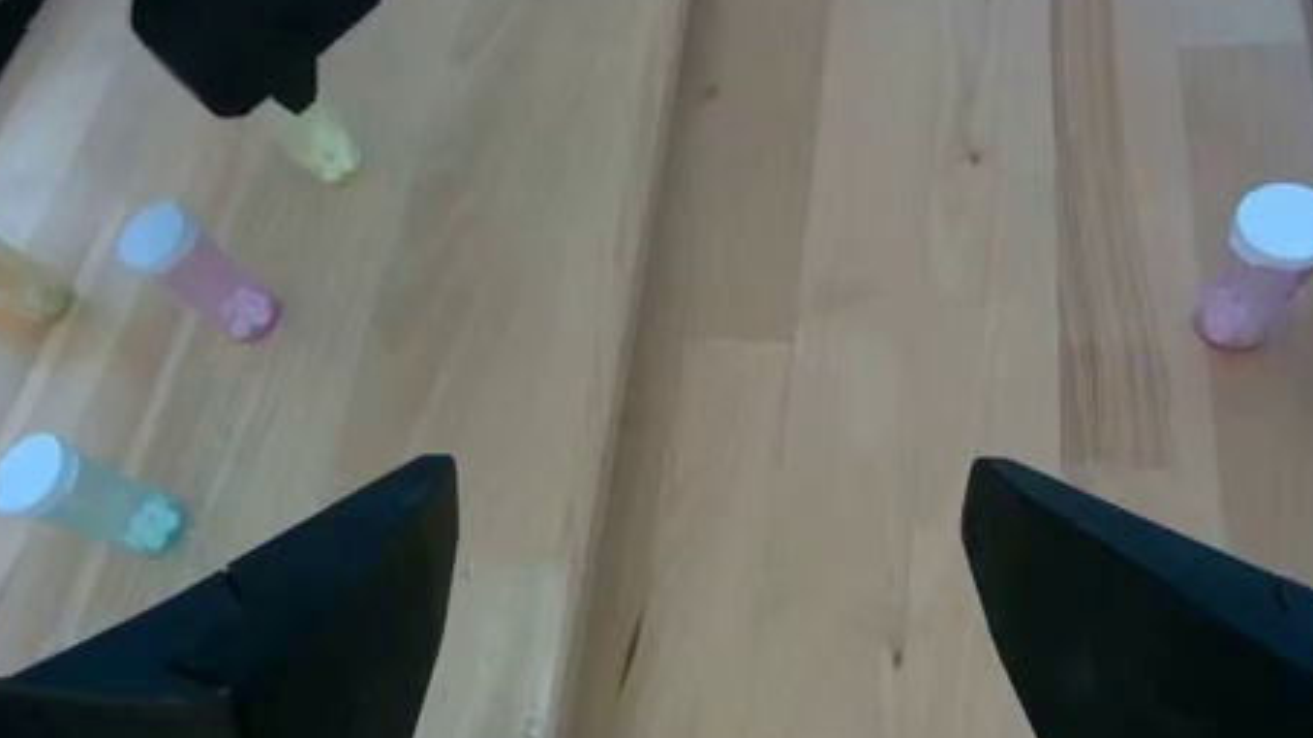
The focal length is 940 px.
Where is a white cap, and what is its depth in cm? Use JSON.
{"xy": [1288, 222], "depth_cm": 26.9}
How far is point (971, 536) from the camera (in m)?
0.10
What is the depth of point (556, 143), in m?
0.38
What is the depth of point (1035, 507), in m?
0.09
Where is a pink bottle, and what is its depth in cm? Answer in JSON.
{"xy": [164, 245], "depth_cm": 32.7}
